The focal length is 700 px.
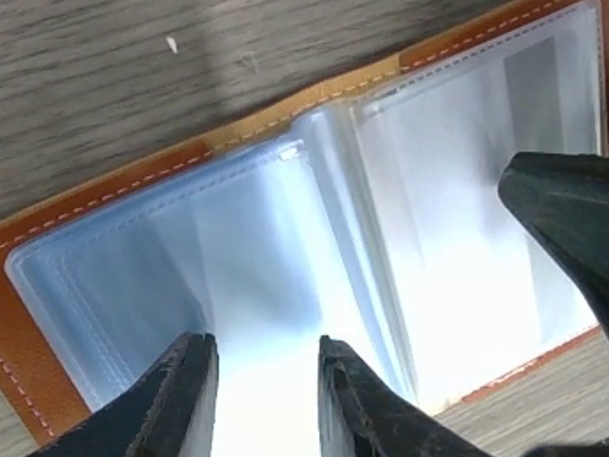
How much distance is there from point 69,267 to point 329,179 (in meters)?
0.056

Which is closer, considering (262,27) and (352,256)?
(262,27)

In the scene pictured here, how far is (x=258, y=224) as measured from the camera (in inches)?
5.73

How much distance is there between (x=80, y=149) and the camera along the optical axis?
0.128 metres

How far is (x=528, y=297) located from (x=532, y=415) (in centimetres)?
5.7

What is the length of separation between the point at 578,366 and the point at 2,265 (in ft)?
0.573

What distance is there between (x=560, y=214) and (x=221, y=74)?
0.073 metres

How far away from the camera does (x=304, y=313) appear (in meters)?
0.160

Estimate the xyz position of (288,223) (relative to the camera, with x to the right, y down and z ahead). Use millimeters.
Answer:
(-3, -1, 148)

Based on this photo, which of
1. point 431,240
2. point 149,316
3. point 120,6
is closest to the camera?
point 120,6

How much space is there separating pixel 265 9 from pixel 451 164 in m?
0.055

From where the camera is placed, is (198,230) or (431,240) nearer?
(198,230)

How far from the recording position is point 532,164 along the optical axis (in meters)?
0.147

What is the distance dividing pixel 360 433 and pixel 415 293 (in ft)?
0.276

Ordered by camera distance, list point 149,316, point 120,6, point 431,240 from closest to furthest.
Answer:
point 120,6
point 149,316
point 431,240

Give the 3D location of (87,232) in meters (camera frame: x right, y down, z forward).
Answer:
(-0.042, 0.001, 0.132)

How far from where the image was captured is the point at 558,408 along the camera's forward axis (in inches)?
8.91

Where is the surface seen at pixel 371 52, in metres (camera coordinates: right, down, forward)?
(0.014, -0.036, 0.145)

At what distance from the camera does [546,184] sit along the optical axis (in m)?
0.140

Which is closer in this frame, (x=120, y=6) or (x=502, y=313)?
(x=120, y=6)

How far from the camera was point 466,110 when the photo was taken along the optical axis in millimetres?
155

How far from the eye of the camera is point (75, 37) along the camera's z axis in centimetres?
12.0

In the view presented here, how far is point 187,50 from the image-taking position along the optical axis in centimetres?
12.9
